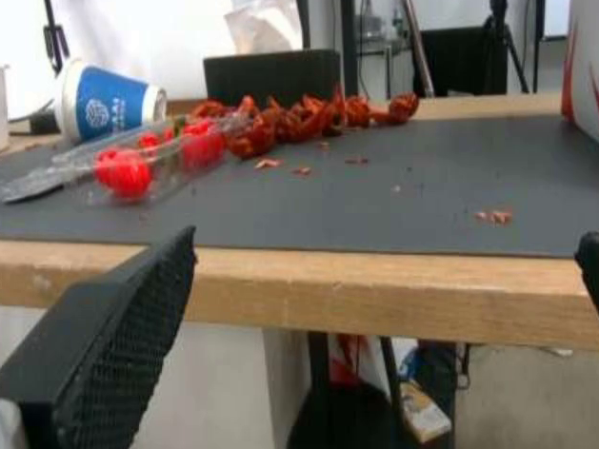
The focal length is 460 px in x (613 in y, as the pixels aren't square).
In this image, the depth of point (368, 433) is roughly 120.4 cm.
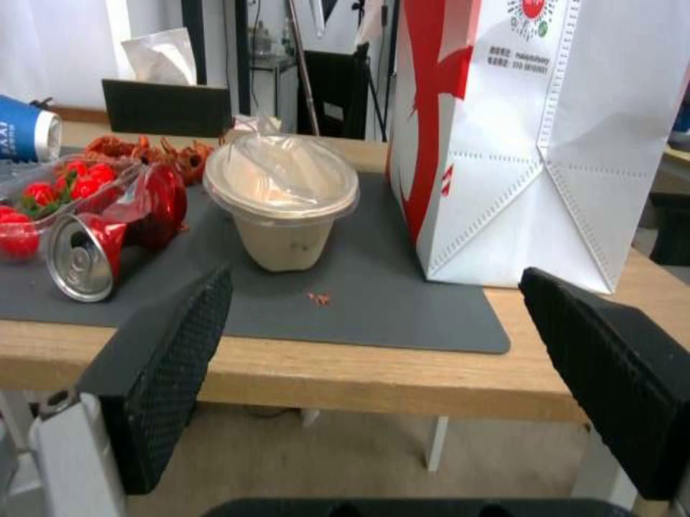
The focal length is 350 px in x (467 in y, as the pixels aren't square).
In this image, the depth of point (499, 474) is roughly 109.6 cm.
